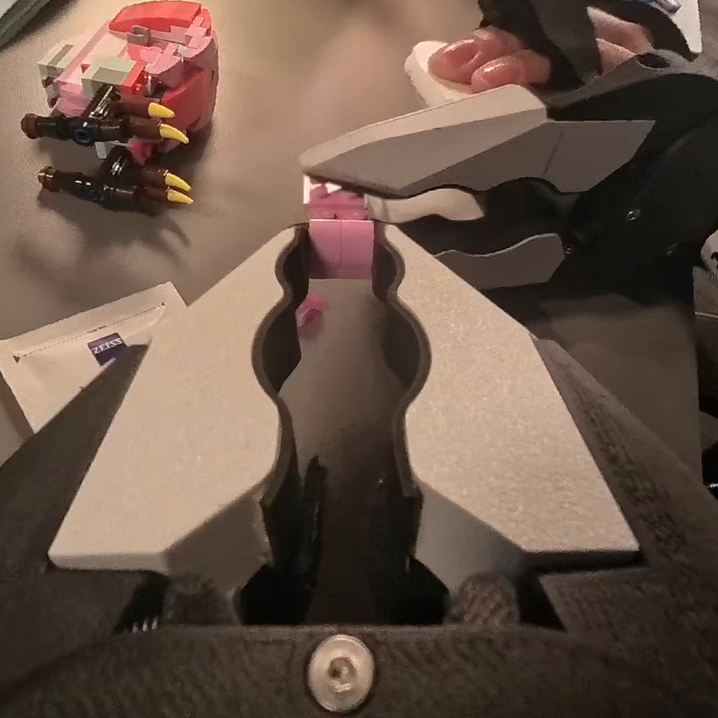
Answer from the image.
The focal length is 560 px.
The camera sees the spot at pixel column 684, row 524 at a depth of 2.8 inches.
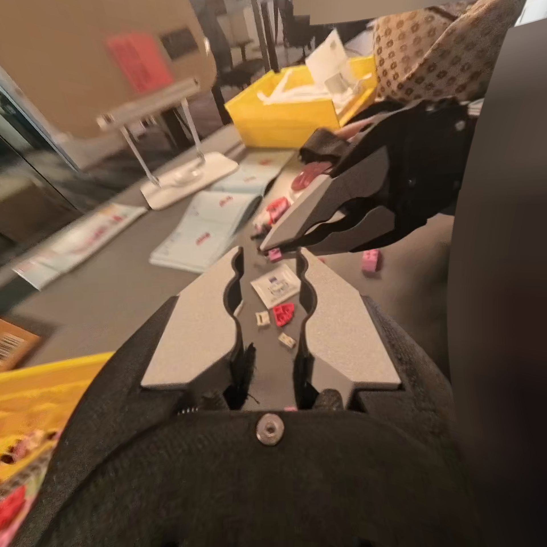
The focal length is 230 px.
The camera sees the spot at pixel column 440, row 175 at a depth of 6.5 inches.
